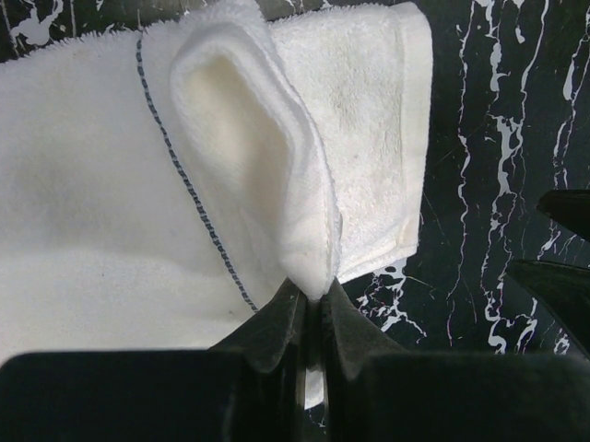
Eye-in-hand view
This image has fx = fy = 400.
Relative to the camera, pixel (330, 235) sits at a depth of 5 inches.
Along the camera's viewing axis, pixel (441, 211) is 11 inches out.
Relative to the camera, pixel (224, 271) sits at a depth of 8 inches.
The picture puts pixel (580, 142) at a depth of 11 inches.
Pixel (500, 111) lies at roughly 10 inches from the camera.
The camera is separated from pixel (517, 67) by 9 inches.
